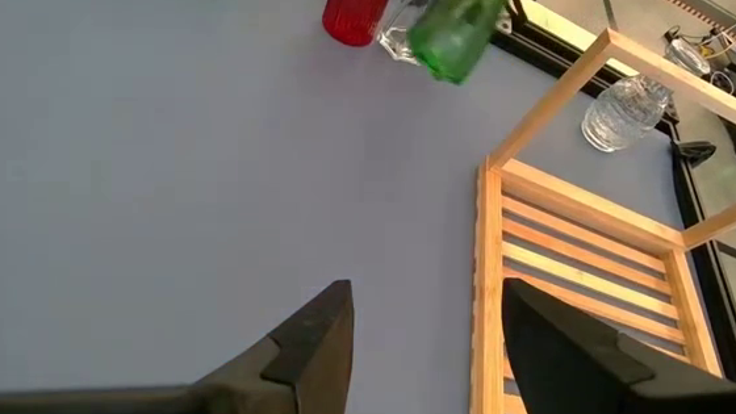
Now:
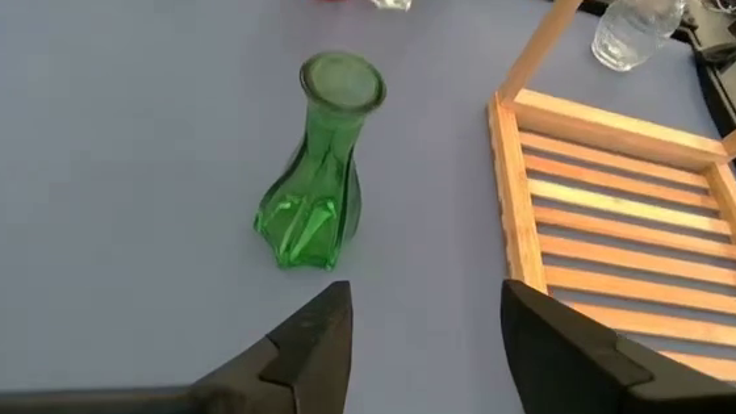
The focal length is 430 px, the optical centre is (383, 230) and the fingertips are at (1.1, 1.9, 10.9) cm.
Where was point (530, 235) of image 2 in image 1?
[495, 295]
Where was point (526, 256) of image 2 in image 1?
[489, 314]
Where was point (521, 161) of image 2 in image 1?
[499, 223]
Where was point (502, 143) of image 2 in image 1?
[485, 204]
